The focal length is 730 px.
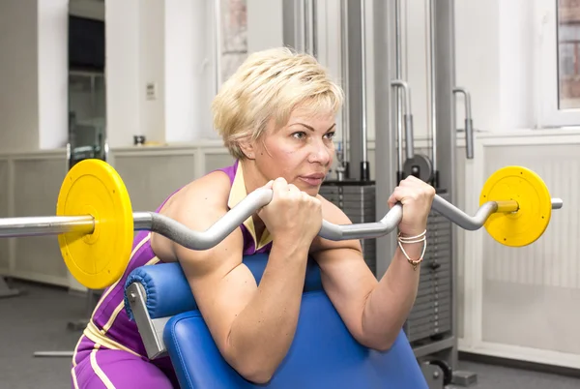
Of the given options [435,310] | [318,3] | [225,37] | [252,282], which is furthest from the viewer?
[225,37]

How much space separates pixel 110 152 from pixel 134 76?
23.1 inches

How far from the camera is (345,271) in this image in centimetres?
155

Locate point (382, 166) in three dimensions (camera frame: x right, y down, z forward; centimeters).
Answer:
(35, -11, 282)

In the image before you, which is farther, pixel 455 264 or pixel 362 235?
pixel 455 264

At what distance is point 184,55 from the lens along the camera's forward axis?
5.23 meters

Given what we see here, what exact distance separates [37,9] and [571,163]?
4.17 metres

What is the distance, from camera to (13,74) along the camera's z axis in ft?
19.7

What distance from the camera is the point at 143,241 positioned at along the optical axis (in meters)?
1.52

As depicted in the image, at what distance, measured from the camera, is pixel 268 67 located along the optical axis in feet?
4.68

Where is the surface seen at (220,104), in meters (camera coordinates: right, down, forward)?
(-0.14, -0.18, 1.47)

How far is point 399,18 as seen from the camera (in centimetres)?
343

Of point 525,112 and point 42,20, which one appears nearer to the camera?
point 525,112

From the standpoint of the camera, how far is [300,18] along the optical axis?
3.10m

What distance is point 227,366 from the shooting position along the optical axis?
1.29 meters

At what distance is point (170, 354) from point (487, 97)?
263cm

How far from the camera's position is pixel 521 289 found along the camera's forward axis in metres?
3.35

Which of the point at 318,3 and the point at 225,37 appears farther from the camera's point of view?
the point at 225,37

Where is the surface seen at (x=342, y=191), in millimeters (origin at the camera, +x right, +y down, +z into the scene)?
(217, -14, 3020)

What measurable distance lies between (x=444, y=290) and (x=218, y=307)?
6.91ft

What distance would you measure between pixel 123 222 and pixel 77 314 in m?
3.94

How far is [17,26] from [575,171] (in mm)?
4580

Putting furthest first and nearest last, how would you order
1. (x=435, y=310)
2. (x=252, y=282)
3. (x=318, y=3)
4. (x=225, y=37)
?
1. (x=225, y=37)
2. (x=318, y=3)
3. (x=435, y=310)
4. (x=252, y=282)
